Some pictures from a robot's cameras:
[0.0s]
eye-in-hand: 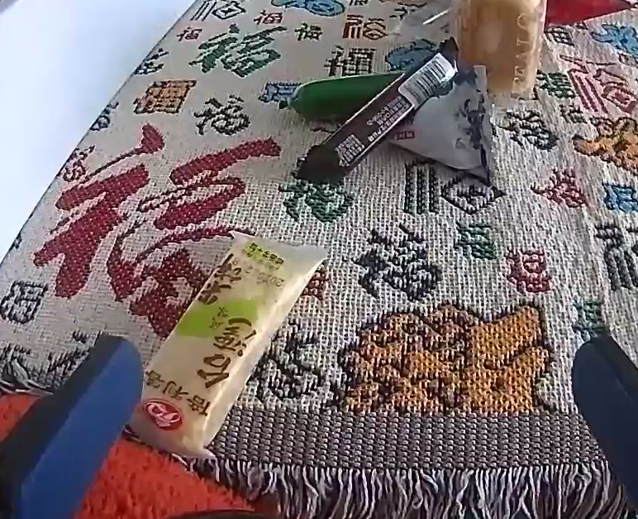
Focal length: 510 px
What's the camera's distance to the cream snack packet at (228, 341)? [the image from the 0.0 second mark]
18.3 cm.
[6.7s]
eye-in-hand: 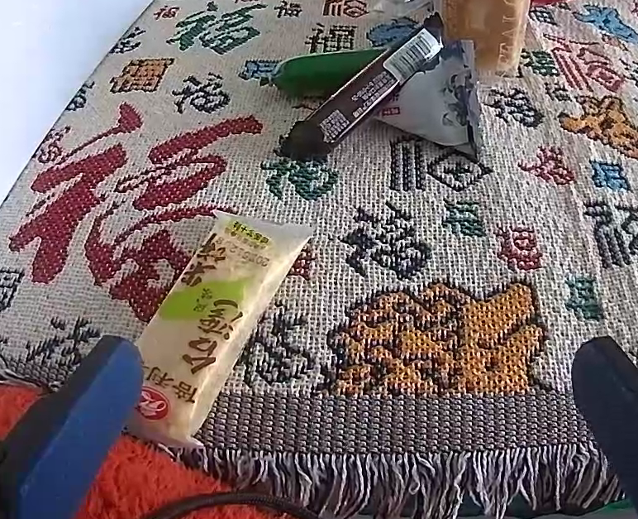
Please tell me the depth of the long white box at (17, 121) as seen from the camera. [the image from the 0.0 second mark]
21.8 cm.
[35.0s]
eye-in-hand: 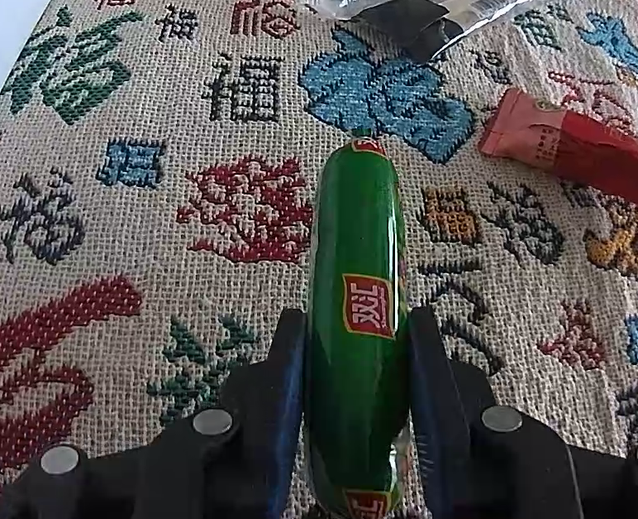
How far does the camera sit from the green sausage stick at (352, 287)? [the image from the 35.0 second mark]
11.8 cm.
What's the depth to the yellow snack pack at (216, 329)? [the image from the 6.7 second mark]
17.4 cm.
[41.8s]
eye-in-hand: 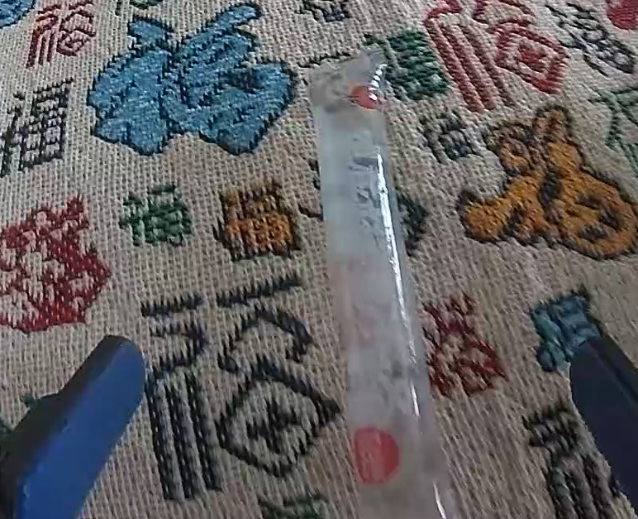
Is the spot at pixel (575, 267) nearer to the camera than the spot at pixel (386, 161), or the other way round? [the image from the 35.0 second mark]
The spot at pixel (386, 161).
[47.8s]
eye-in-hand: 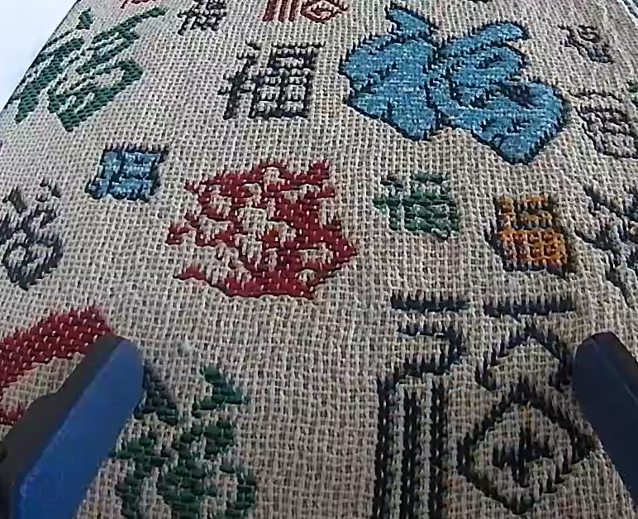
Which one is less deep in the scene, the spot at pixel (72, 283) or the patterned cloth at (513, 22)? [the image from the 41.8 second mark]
The spot at pixel (72, 283).
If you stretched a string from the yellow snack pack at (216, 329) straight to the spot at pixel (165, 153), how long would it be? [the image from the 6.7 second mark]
11.3 cm.
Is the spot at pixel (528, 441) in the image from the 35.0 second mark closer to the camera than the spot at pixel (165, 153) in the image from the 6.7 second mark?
Yes.
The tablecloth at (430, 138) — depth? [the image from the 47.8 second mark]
14.4 cm.
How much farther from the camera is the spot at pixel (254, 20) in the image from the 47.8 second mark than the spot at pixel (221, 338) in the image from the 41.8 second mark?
4.3 cm.
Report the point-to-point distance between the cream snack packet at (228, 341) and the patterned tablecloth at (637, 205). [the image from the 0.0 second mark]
21.5 cm.
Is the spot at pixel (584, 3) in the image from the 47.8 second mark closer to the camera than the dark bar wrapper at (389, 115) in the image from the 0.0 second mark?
Yes.
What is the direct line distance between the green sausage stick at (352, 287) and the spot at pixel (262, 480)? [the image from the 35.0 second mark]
5.5 cm.
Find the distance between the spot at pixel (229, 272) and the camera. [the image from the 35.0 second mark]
16.2 cm.
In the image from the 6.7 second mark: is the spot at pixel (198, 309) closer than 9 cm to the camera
No.
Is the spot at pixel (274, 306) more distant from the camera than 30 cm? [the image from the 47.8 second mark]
No.
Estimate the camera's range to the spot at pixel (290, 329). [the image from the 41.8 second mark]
13.6 cm.
